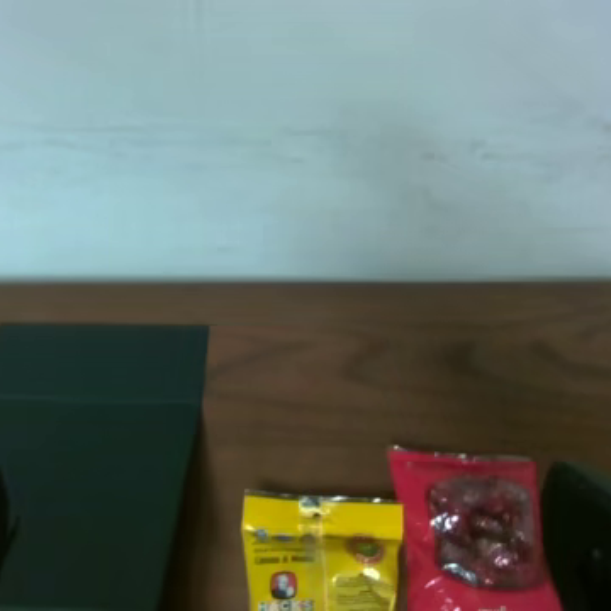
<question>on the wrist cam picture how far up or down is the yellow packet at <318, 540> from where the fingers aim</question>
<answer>I'd say 23.6 centimetres down.</answer>
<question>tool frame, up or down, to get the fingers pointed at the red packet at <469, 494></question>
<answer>It's down in the gripper's frame.</answer>
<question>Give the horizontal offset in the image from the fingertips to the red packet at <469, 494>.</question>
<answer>14.2 centimetres right or so.</answer>
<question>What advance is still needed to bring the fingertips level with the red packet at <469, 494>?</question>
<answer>Something like 22.7 centimetres.</answer>
